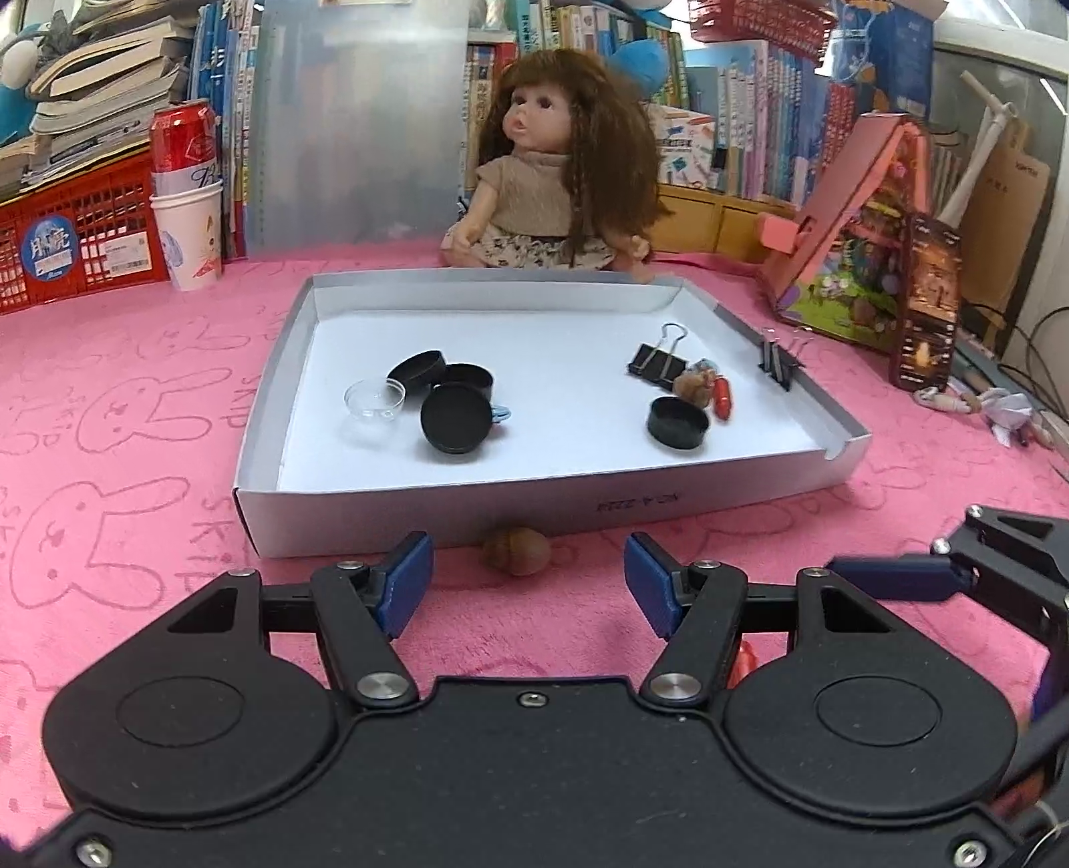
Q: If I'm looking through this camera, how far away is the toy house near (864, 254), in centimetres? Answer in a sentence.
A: Measured from the camera, the toy house near (864, 254) is 40.1 cm away.
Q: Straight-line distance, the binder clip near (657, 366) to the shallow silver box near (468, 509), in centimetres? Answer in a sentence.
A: The real-world distance between the binder clip near (657, 366) and the shallow silver box near (468, 509) is approximately 18.3 cm.
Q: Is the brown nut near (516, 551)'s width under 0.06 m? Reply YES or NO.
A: YES.
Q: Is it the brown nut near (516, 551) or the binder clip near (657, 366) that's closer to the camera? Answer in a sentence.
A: Of the brown nut near (516, 551) and the binder clip near (657, 366), the one in front from the camera's view is the brown nut.
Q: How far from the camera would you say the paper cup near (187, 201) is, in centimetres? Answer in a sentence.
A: From the lens, the paper cup near (187, 201) is about 33.9 cm away.
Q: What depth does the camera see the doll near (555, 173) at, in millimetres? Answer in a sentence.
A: The distance from the camera to the doll near (555, 173) is 419 mm.
